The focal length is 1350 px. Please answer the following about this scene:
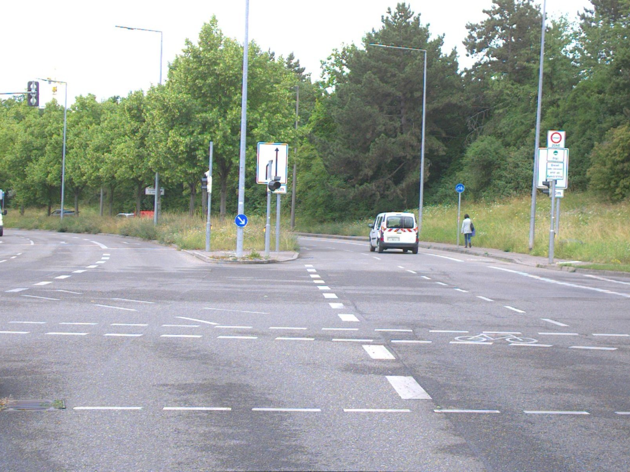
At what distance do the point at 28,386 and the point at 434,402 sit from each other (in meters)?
3.47

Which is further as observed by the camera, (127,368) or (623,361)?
(623,361)

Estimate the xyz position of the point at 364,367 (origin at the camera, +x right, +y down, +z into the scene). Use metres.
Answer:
(0.48, 1.29, 13.29)

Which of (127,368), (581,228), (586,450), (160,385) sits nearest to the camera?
(586,450)

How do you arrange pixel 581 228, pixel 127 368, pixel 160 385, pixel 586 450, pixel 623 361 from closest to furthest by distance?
1. pixel 586 450
2. pixel 160 385
3. pixel 127 368
4. pixel 623 361
5. pixel 581 228

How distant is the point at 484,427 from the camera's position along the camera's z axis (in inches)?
378

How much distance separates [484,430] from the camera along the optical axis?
9.59 meters

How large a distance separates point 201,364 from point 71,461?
509 cm

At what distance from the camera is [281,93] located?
62.5m

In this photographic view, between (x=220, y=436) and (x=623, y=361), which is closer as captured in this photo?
(x=220, y=436)

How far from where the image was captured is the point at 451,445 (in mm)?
8830

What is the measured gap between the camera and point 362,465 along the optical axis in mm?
8138

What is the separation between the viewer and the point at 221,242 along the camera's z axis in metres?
52.3

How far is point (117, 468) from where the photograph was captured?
8.06 metres

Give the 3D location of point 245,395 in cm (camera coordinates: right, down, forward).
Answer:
(-57, 131, 1109)

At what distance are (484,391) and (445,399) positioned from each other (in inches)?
33.4

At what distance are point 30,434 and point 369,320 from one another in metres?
11.0

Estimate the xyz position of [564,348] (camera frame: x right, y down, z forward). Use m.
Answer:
(2.90, 1.30, 15.69)

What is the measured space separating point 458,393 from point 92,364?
12.4 feet

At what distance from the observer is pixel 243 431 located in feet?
31.0

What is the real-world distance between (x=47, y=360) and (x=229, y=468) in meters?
5.68

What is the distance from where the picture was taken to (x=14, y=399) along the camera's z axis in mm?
10919

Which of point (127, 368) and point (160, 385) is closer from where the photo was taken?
point (160, 385)
